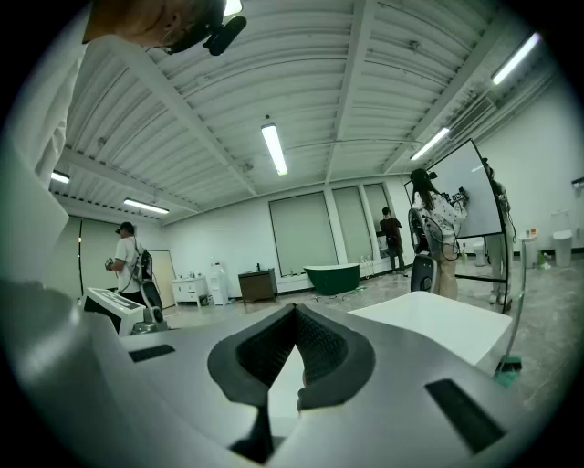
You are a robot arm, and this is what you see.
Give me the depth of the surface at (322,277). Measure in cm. approximately 329 cm
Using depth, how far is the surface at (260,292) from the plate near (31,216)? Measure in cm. not visible
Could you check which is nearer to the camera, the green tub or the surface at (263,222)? the green tub
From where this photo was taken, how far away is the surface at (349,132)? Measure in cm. approximately 263 cm
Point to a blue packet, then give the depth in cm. not visible
